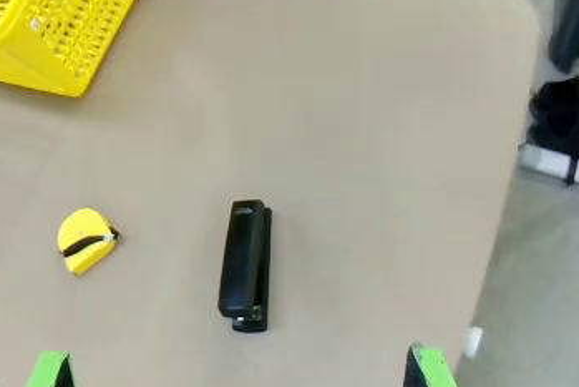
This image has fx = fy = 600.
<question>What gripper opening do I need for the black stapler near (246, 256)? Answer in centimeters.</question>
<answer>4.0 centimeters</answer>
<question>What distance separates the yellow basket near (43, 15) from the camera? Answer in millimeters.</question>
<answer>621 millimeters</answer>
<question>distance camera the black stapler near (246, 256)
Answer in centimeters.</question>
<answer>53.0 centimeters</answer>
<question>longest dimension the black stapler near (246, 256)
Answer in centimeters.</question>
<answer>11.8 centimeters</answer>
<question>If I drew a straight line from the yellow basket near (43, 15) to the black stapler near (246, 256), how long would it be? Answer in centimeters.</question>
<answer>34.3 centimeters</answer>
